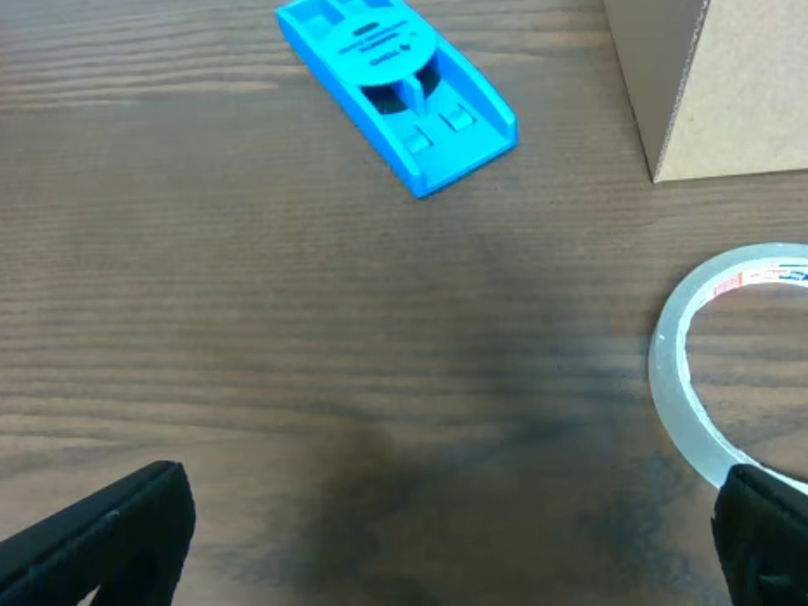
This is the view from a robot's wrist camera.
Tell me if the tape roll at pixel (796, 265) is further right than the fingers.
Yes
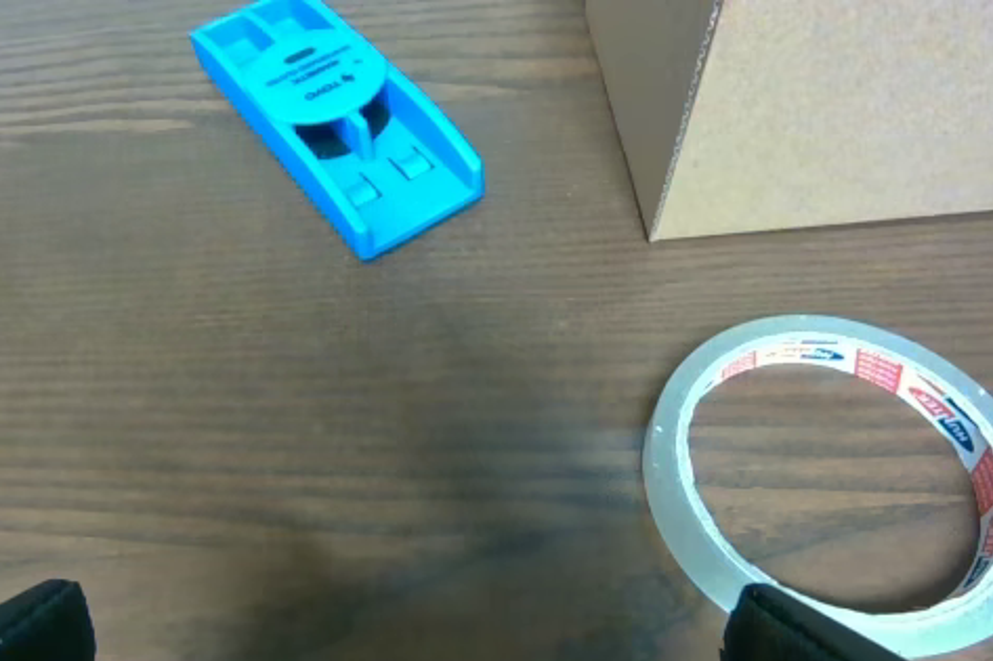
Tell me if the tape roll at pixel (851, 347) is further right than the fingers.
Yes
